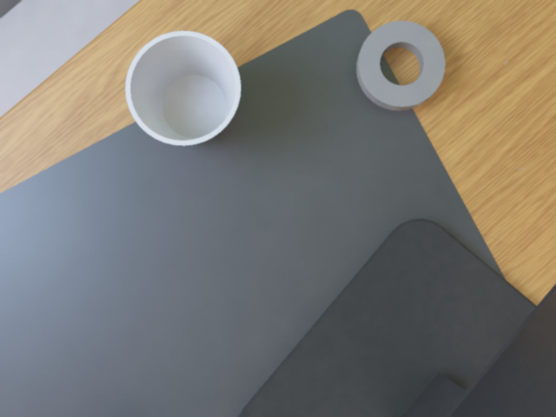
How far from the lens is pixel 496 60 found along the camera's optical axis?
2.346 ft

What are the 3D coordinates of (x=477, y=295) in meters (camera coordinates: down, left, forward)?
(0.063, -0.145, 0.696)

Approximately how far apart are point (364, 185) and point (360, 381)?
0.471 ft

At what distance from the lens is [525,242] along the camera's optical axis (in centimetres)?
70.9

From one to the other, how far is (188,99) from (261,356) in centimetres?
19.8

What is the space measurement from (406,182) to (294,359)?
153 mm

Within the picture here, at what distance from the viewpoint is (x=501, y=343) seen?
2.278ft

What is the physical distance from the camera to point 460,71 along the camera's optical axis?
71.5 centimetres

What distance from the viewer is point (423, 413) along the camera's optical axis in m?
0.645

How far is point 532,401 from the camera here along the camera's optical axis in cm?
44.1

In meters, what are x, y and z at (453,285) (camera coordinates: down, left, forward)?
(0.056, -0.128, 0.697)

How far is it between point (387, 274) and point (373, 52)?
0.531 feet

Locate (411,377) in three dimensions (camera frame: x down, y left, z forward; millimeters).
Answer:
(122, -97, 693)

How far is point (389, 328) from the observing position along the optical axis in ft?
2.281

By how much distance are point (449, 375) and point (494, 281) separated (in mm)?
76

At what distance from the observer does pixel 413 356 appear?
2.278 ft

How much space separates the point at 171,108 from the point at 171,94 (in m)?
0.010

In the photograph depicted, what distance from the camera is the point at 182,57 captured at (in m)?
0.673
